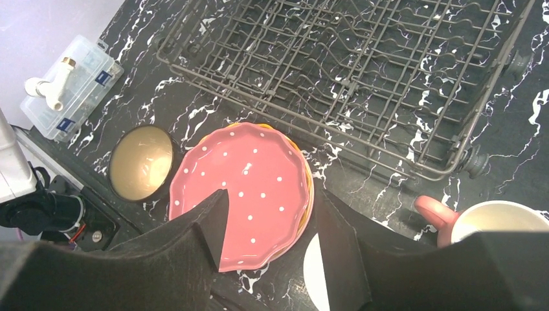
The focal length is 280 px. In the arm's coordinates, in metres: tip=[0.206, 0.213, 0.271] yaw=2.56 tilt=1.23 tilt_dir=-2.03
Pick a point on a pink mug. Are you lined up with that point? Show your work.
Pink mug: pixel (494, 215)
Where the gripper would land if lowered vertically: (328, 231)
Offset right in the image ≈ 0.167 m
Offset up in the image ≈ 0.003 m
Image right, in the arm's axes = (cos(yaw), sin(yaw)) = (cos(2.56), sin(2.56)) = (-0.836, 0.549)
Image up, in the arm's axes = (-sin(yaw), cos(yaw)) = (-0.549, -0.836)
Move = offset right * image right + offset up * image up = 0.167 * (-0.836, 0.549) + 0.003 * (-0.549, -0.836) = (-0.141, 0.089) m
Target = tip + move = (0.206, 0.213) + (-0.141, 0.089) = (0.065, 0.302) m
Distance to move = sqrt((-0.141)^2 + 0.089^2) = 0.167 m
Lined up (within 0.02 m)? 0.167 >= 0.02, so no
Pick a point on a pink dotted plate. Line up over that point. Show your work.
Pink dotted plate: pixel (245, 161)
Where the gripper would land if lowered vertically: (328, 231)
Offset right in the image ≈ -0.103 m
Offset up in the image ≈ 0.094 m
Image right, in the arm's axes = (cos(yaw), sin(yaw)) = (cos(2.56), sin(2.56)) = (-0.836, 0.549)
Image up, in the arm's axes = (-sin(yaw), cos(yaw)) = (-0.549, -0.836)
Move = offset right * image right + offset up * image up = -0.103 * (-0.836, 0.549) + 0.094 * (-0.549, -0.836) = (0.035, -0.135) m
Target = tip + move = (0.206, 0.213) + (0.035, -0.135) = (0.241, 0.078) m
Distance to move = sqrt(0.035^2 + (-0.135)^2) = 0.139 m
Already lined up (within 0.02 m)? 0.139 >= 0.02, so no
